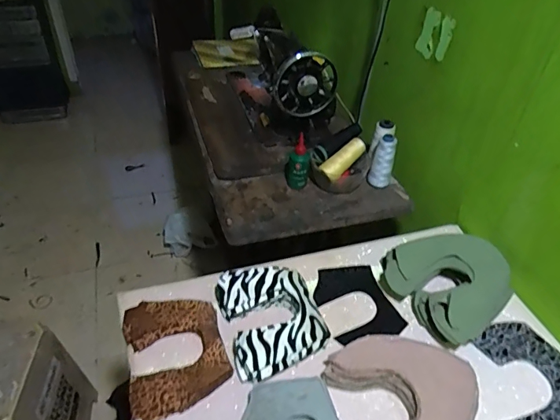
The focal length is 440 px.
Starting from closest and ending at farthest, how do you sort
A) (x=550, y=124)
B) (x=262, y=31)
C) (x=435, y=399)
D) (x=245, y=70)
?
(x=435, y=399) → (x=550, y=124) → (x=262, y=31) → (x=245, y=70)

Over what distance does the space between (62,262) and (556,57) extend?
5.188 ft

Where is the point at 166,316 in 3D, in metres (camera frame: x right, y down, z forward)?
(-0.165, 0.155, 0.646)

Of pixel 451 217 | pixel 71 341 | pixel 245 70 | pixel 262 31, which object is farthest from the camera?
pixel 71 341

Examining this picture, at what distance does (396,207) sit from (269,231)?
26.4cm

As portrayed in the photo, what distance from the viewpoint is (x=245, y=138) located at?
1.01 meters

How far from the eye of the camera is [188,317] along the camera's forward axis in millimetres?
647

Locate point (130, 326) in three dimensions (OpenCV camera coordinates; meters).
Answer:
(-0.213, 0.166, 0.634)

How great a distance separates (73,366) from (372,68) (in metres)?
1.01

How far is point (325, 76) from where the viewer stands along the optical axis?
0.89 meters

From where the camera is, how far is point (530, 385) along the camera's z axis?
0.60 meters

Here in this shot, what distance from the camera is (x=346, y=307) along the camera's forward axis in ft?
2.28

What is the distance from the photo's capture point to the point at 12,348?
3.167ft

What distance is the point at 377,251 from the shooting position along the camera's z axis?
75.6 centimetres

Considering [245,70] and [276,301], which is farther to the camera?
[245,70]

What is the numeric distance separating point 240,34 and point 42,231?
118.5 centimetres

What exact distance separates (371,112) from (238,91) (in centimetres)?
34.4

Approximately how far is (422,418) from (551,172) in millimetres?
386

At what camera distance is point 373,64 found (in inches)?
38.96

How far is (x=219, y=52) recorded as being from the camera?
1.34 meters

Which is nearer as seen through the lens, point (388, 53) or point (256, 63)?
point (388, 53)

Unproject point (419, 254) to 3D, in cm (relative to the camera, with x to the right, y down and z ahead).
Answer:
(22.3, 7.1, 70.8)

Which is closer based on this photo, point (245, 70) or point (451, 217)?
point (451, 217)
